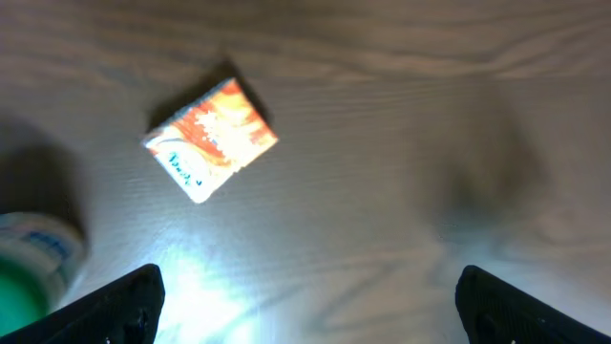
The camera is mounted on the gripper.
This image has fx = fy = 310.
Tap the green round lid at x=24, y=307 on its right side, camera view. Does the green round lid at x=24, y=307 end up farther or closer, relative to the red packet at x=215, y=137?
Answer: farther
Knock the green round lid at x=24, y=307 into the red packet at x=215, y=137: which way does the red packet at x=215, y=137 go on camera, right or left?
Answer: right
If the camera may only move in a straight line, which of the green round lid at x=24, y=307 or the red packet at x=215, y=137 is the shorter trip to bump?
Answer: the green round lid
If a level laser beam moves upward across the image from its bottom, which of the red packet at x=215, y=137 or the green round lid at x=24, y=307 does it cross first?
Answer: the green round lid
